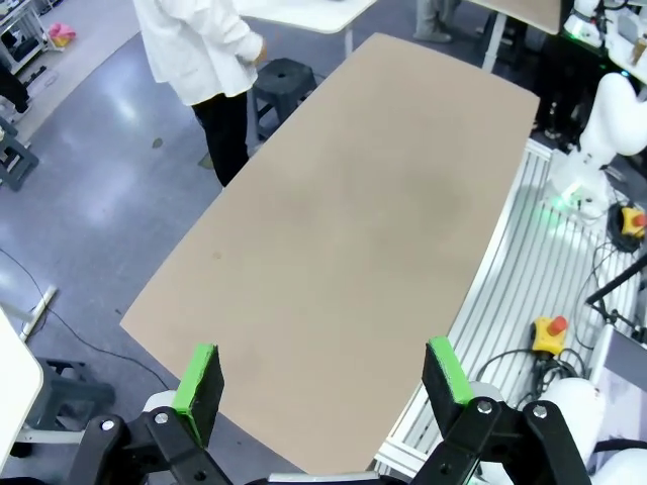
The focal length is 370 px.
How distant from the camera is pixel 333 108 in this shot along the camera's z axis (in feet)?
3.140

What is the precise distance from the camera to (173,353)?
0.698 m

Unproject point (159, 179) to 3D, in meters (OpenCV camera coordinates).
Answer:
(-0.980, -0.422, 2.037)

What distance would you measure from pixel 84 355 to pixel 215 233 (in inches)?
55.59

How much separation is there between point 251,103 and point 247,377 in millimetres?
1908

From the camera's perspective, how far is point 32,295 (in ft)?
5.785

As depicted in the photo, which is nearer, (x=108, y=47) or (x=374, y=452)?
(x=374, y=452)

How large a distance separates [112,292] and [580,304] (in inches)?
80.59

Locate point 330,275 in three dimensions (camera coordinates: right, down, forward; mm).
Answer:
(16, 53, 750)

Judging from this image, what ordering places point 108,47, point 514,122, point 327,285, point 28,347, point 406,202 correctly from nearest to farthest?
1. point 327,285
2. point 406,202
3. point 514,122
4. point 28,347
5. point 108,47

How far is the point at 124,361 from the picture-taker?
158.1 centimetres

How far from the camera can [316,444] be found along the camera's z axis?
60.8 centimetres

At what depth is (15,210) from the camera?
82.09 inches

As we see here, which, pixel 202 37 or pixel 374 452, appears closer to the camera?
pixel 374 452

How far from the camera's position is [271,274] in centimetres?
75.9

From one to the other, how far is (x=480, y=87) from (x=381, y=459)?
3.447ft

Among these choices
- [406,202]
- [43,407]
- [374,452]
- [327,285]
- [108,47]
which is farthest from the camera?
[108,47]

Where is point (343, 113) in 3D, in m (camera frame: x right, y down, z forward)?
(0.057, -0.367, 0.947)

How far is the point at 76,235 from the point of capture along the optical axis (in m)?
1.921

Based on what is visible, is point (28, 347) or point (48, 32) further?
point (48, 32)

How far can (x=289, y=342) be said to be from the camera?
2.284 ft

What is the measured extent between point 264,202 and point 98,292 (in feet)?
4.803

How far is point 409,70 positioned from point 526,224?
1.896ft
